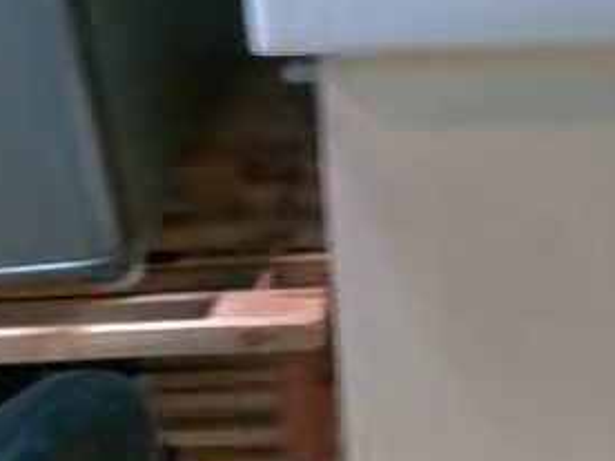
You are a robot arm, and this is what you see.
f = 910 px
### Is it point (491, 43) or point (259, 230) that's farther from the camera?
Point (259, 230) is more distant.

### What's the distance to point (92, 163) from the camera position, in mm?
The depth is 413 mm.

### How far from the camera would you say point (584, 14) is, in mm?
294 mm from the camera.

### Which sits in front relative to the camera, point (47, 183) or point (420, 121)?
Point (420, 121) is closer to the camera.

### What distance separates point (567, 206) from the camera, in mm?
Depth: 337 mm.

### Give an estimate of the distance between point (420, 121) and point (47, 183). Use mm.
I'd say 175 mm.

